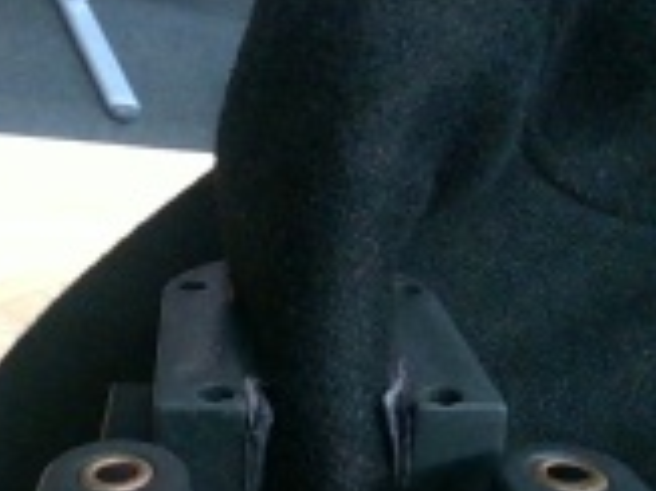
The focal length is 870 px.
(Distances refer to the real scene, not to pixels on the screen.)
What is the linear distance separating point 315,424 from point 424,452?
0.034 ft

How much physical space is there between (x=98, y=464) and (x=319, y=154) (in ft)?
0.134

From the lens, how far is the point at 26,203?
476 mm

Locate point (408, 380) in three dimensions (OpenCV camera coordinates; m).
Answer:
(0.008, 0.013, 0.086)

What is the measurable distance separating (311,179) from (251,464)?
3.1cm

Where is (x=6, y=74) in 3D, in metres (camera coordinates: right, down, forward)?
(-0.608, -0.323, 1.600)

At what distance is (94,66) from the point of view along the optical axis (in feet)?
5.684

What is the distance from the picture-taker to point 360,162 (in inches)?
3.70

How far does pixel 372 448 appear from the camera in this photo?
8.1 centimetres

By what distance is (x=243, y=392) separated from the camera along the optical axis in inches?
3.21

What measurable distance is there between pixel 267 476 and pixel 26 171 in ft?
1.480

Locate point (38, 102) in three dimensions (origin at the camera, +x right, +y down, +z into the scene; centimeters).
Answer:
(-54.2, -26.7, 158.9)

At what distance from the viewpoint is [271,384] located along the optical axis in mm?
85

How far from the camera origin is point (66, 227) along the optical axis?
48.2 cm

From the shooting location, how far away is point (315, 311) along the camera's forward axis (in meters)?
0.087

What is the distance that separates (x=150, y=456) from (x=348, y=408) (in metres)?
0.020

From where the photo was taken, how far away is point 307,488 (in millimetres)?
80
